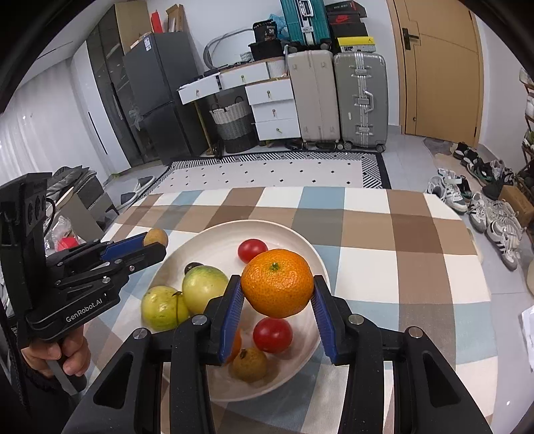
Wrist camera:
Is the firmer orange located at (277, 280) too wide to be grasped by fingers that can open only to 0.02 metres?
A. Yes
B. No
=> A. Yes
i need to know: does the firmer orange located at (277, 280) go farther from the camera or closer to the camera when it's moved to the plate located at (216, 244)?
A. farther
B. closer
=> A. farther
